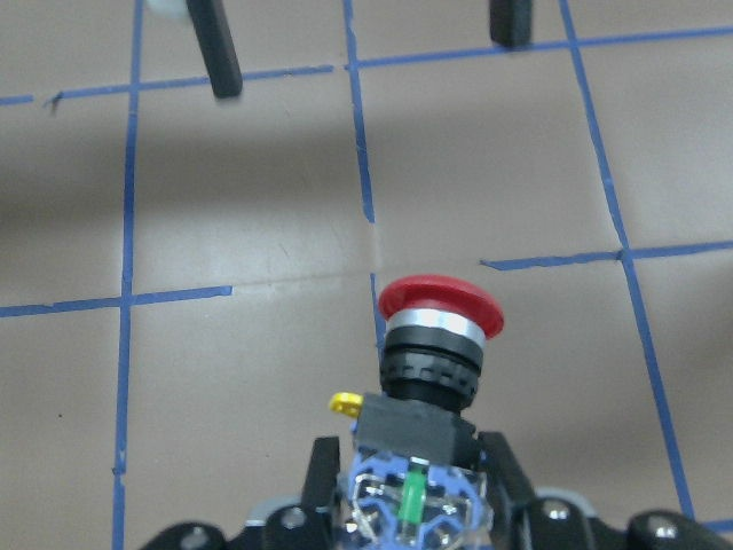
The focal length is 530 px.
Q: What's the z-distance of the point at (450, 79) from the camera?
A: The scene depth at the point at (450, 79) is 56.8 centimeters.
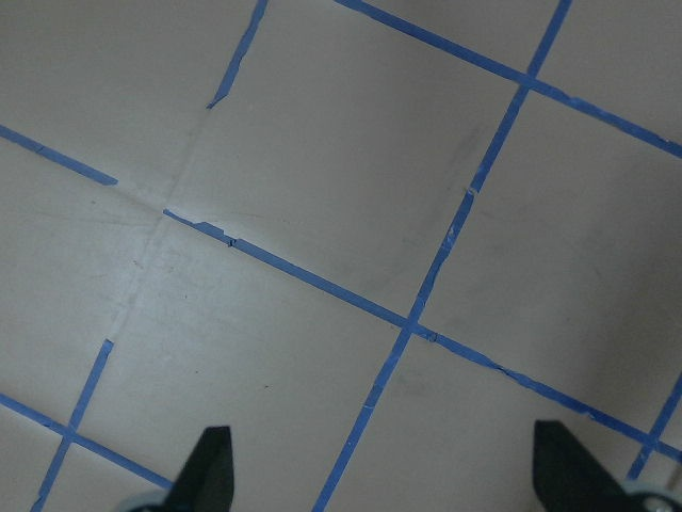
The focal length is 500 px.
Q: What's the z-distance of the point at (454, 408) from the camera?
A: The scene depth at the point at (454, 408) is 45.0 centimeters.
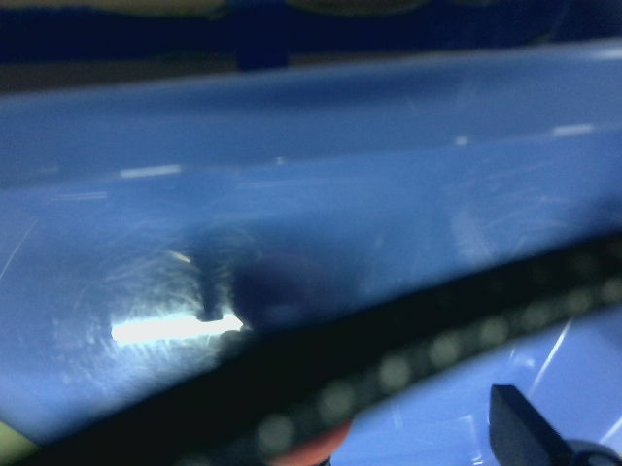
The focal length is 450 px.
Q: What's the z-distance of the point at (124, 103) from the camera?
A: The scene depth at the point at (124, 103) is 5.9 centimeters.
